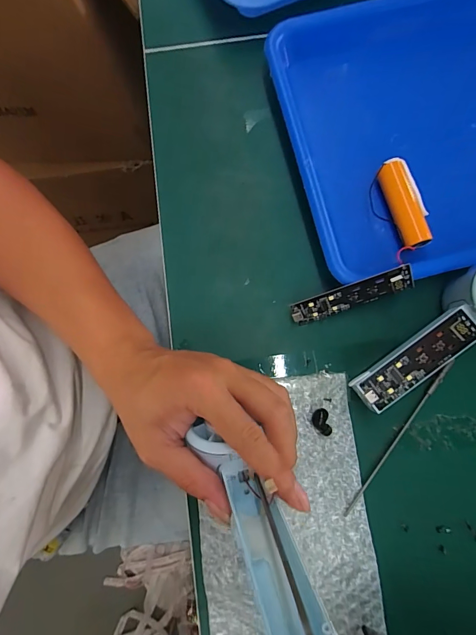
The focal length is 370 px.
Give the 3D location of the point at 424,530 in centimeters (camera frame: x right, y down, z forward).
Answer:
(13.9, 15.8, 27.6)

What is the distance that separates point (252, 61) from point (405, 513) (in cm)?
41.4

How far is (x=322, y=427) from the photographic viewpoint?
28.3 cm

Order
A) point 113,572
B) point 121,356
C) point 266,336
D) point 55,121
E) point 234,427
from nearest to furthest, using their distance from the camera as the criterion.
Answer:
point 234,427, point 121,356, point 266,336, point 55,121, point 113,572

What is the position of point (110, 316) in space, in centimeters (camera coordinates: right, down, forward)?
(-9.5, -0.1, 27.5)

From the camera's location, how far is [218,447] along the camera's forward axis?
0.219m

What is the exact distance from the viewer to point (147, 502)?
0.418 metres

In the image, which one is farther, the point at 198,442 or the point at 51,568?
the point at 51,568

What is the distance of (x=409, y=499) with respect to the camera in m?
0.280

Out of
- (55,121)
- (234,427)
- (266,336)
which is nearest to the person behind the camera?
(234,427)

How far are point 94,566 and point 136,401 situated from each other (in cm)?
99.1

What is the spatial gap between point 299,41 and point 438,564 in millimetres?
441

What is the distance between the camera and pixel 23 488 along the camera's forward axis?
0.902ft

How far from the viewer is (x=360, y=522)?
0.275 metres

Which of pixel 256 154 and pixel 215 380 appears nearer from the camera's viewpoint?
pixel 215 380

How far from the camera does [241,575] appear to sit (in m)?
0.265

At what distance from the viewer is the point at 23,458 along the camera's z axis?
0.282 m

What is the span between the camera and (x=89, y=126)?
0.572 metres

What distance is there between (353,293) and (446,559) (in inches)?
8.10

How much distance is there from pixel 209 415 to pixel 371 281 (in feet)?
0.511

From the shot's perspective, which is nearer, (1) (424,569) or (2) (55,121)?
(1) (424,569)

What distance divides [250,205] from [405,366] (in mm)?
183

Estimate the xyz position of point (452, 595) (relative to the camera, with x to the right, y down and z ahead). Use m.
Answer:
(0.153, 0.198, 0.264)
